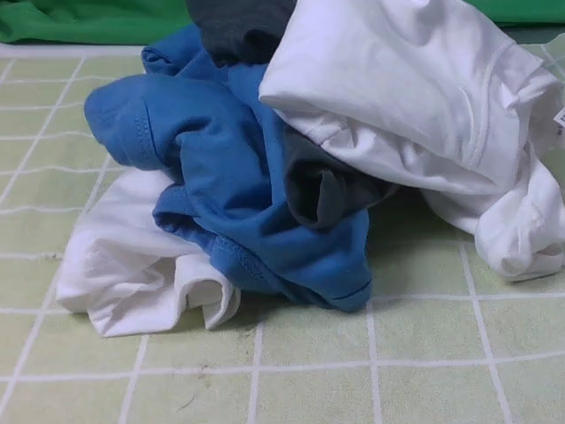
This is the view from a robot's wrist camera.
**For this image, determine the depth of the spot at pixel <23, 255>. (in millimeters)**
402 mm.

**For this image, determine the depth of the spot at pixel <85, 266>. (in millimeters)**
353 mm.

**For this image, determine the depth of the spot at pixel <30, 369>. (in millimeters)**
340 mm.

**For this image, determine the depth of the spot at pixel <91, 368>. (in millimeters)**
337 mm.

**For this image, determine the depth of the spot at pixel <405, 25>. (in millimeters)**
385 mm.

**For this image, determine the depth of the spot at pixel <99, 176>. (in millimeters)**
457 mm.

